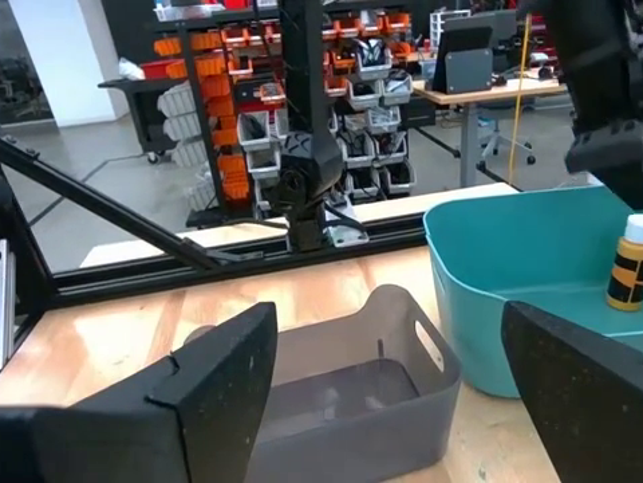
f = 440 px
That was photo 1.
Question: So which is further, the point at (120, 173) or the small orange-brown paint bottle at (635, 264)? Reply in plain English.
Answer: The point at (120, 173) is the more distant one.

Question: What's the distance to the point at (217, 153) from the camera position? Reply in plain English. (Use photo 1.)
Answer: Somewhere near 2.56m.

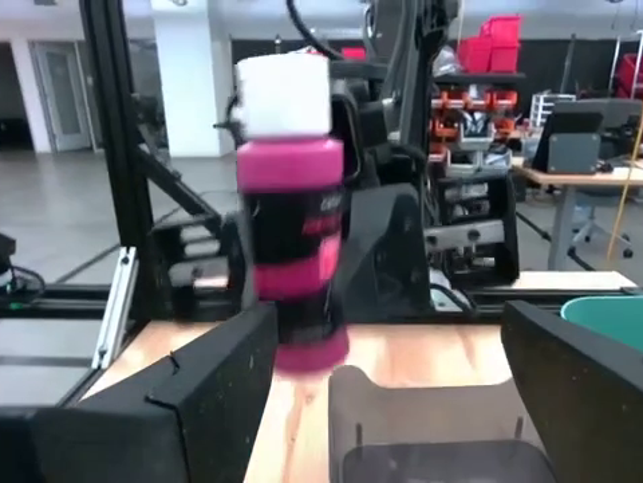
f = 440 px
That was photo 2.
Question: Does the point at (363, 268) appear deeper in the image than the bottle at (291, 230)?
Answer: Yes.

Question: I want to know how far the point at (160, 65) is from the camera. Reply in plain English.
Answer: About 4.86m from the camera.

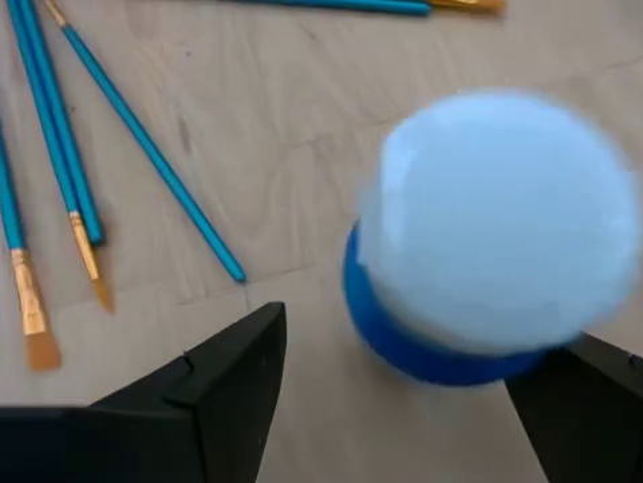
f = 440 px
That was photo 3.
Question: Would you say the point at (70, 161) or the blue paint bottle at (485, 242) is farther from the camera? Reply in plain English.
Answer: The point at (70, 161) is the farther one.

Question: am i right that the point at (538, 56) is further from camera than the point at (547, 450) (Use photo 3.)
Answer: Yes.

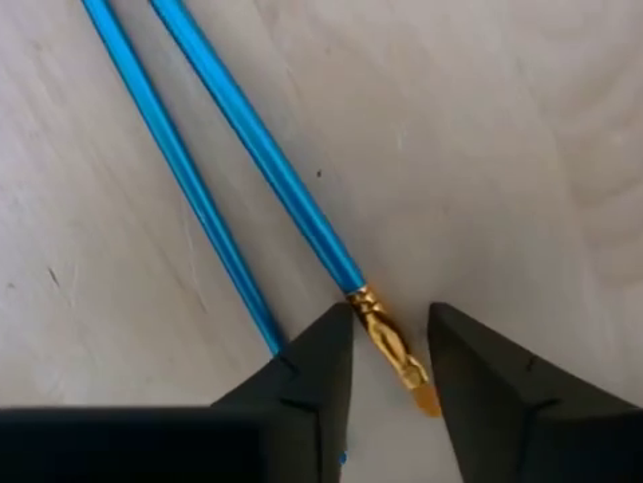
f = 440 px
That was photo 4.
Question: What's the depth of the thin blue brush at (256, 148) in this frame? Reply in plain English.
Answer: 0.09m or so.

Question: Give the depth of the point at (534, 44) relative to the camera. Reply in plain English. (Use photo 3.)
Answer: The depth is 0.16m.

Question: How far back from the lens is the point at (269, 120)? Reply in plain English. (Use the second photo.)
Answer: 0.13m, roughly.

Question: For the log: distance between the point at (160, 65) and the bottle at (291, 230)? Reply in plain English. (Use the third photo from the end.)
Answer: I'd say 5.41m.

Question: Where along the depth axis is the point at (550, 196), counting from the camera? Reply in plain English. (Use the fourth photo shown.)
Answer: I'd say 0.09m.

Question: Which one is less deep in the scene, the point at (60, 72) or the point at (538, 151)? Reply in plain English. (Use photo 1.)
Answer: The point at (538, 151) is closest.

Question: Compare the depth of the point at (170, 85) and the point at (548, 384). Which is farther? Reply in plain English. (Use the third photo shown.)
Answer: The point at (170, 85), it's more distant.

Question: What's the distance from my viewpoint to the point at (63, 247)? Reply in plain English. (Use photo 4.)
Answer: It's about 0.11m away.

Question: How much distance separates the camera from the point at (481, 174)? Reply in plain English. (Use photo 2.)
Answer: It's about 0.21m away.

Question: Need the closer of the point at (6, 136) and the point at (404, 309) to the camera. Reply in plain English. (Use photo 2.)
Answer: The point at (404, 309), it seems.

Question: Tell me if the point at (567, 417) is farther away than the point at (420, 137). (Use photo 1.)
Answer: No.

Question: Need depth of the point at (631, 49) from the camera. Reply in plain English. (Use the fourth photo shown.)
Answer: Depth: 0.08m.

